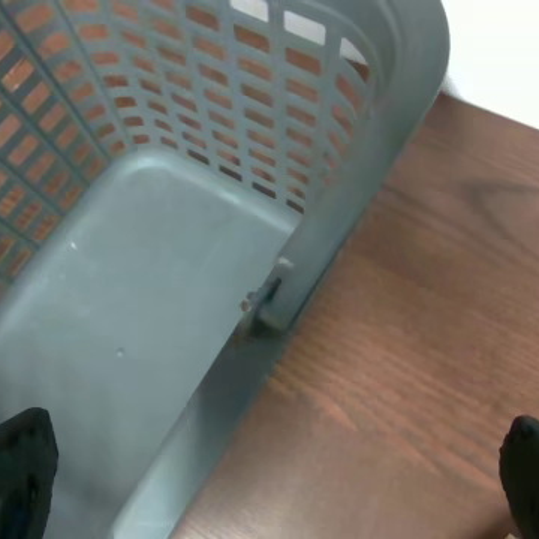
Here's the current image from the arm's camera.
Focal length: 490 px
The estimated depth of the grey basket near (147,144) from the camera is 458 mm.
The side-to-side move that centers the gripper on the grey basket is 131 mm left.
